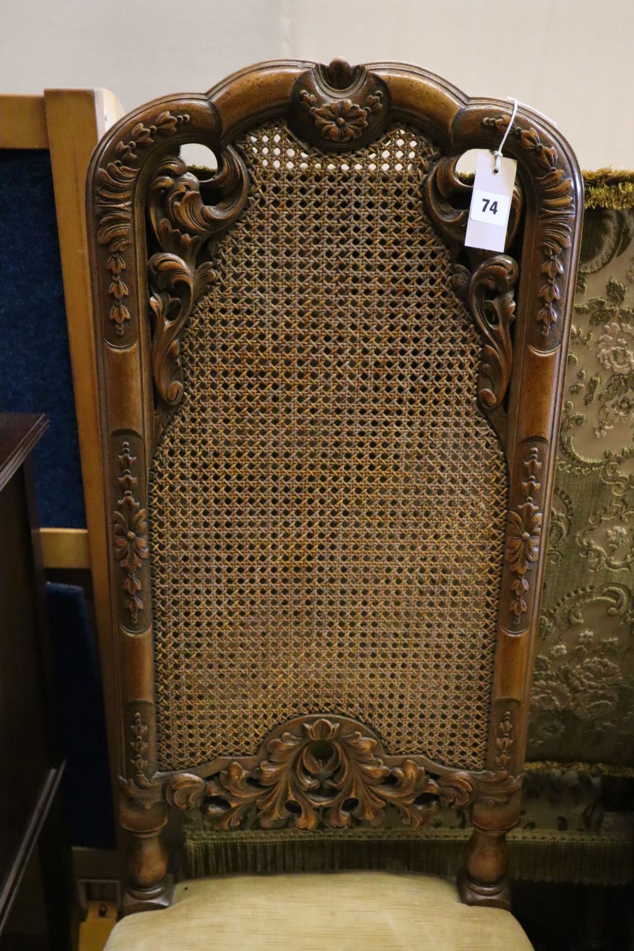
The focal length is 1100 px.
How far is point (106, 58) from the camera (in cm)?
134.8
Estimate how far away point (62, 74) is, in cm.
136.1
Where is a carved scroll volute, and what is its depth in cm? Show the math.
Pixel: (184, 258)
Edge pixels: (156, 437), (224, 149)
Size in the image = sqrt((224 - 156)**2 + (437 - 149)**2) = 296 px
Real size ~ 23.7 cm
Depth = focal length * real size / size in the image = 1100 * 23.7 / 296 = 88.1 cm
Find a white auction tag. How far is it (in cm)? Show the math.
Pixel: (491, 203)
Edge pixels: (484, 249), (492, 153)
Size in the image = sqrt((492 - 484)**2 + (249 - 153)**2) = 96 px
Real size ~ 7.6 cm
Depth = focal length * real size / size in the image = 1100 * 7.6 / 96 = 87.1 cm
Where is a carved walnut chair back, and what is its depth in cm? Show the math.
Pixel: (328, 454)
Edge pixels: (316, 825), (339, 61)
Size in the image = sqrt((339 - 316)**2 + (825 - 61)**2) = 764 px
Real size ~ 64.9 cm
Depth = focal length * real size / size in the image = 1100 * 64.9 / 764 = 93.4 cm
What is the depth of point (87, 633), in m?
1.279
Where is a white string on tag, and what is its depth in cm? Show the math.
Pixel: (504, 136)
Edge pixels: (493, 174), (515, 99)
Size in the image = sqrt((515 - 493)**2 + (174 - 99)**2) = 78 px
Real size ~ 6.1 cm
Depth = focal length * real size / size in the image = 1100 * 6.1 / 78 = 86.0 cm
